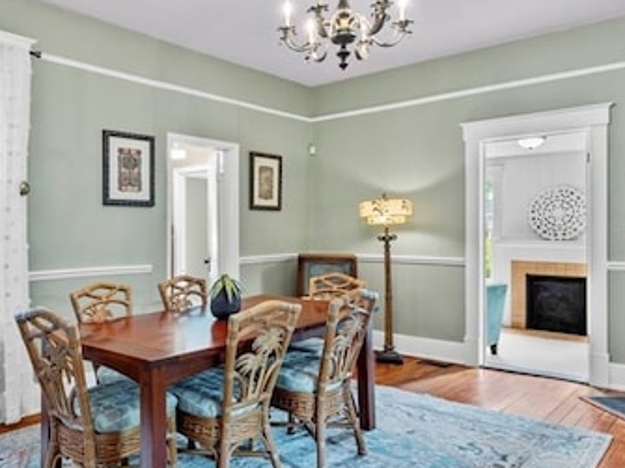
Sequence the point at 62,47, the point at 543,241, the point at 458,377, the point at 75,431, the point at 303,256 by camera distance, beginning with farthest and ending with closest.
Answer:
the point at 543,241 → the point at 303,256 → the point at 458,377 → the point at 62,47 → the point at 75,431

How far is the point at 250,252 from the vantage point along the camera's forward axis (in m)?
5.55

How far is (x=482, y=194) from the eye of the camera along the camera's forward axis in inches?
209

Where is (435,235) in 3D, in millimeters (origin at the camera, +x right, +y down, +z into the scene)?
(1118, 13, 5587)

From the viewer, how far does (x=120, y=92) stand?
13.6ft

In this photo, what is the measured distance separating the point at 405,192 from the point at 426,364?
1.65 metres

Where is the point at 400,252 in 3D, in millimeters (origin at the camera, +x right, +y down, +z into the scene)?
(821, 182, 5769)

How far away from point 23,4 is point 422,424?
12.7 ft

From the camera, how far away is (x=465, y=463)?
3178mm

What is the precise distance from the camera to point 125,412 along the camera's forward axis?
2.23 metres

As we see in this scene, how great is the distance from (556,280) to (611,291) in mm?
2523

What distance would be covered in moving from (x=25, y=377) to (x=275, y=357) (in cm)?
190

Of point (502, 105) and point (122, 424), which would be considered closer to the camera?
point (122, 424)

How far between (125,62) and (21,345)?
233 cm

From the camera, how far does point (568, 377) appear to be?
5106 mm

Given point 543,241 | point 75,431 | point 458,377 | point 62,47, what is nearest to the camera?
point 75,431

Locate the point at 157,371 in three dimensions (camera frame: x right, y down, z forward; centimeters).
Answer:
(-62, 55, 211)

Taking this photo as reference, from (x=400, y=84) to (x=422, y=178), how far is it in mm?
973

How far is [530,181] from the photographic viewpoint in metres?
7.63

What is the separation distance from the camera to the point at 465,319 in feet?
17.8

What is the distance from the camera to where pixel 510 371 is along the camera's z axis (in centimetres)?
526

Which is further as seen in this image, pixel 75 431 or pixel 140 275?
pixel 140 275

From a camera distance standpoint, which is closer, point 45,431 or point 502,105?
point 45,431
